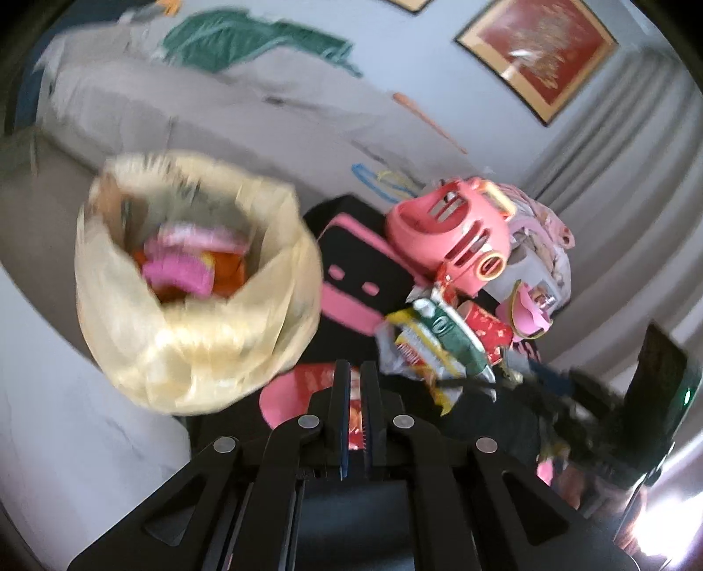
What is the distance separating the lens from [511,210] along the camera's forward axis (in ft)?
1.20

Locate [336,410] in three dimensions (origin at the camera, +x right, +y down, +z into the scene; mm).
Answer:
(-6, 39, 88)

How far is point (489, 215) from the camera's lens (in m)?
0.36

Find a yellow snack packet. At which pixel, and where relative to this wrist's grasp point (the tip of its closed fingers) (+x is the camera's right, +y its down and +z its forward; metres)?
(421, 356), offset (0.065, 0.021, 0.112)

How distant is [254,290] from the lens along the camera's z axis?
207 millimetres

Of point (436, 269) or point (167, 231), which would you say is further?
point (436, 269)

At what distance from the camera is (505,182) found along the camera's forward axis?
1.26 meters

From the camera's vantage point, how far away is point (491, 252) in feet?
1.21

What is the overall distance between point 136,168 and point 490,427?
496 mm

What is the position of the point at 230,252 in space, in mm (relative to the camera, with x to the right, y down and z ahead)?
(-139, -50, 284)

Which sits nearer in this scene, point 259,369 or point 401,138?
point 259,369

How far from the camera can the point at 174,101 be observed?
0.54 meters

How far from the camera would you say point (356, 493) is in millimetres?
161

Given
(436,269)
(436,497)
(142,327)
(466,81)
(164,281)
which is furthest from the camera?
(466,81)

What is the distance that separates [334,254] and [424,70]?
131.8 centimetres

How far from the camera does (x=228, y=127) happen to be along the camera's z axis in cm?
59.2

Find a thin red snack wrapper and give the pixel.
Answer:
(355,421)

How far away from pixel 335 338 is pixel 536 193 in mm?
1427

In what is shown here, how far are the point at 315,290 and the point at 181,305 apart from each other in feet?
0.37

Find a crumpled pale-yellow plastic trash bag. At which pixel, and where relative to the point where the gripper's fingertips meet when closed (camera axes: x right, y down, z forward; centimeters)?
[197,351], offset (-10.0, 0.1, 2.1)
